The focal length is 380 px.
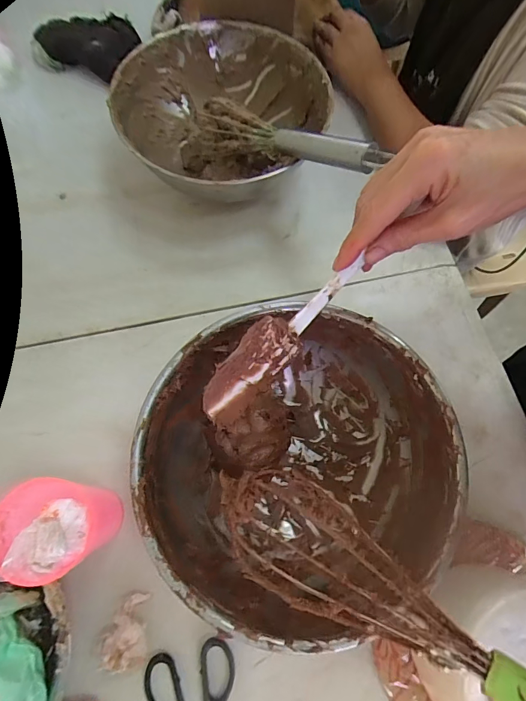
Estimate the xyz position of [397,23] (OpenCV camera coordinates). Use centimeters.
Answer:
(25.5, -62.0, 72.7)

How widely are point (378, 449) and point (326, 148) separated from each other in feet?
0.97

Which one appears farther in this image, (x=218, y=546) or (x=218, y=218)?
(x=218, y=218)

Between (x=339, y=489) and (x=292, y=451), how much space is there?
0.06 meters

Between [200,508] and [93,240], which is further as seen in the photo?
[93,240]

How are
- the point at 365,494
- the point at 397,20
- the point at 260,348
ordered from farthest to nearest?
the point at 397,20 → the point at 365,494 → the point at 260,348

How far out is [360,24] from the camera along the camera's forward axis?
0.56m

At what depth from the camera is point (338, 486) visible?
1.243ft

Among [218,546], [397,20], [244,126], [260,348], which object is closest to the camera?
[260,348]

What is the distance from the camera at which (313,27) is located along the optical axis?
0.60 meters

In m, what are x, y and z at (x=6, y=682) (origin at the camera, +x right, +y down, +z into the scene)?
(-0.187, 0.243, 0.281)

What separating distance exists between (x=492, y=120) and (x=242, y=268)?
12.02 inches

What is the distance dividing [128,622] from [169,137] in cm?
56.2

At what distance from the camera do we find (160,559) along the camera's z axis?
270 mm

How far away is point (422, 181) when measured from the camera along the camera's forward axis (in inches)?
8.27

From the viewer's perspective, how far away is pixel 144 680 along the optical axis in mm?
326

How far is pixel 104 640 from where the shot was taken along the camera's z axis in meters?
0.32

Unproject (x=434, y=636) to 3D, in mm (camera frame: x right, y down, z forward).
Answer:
(89, 148, 198)

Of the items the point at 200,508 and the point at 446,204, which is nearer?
the point at 446,204

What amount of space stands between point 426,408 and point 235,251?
0.951ft

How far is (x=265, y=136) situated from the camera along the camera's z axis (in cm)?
41.4

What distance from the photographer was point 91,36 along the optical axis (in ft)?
1.90

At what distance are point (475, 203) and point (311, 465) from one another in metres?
0.27
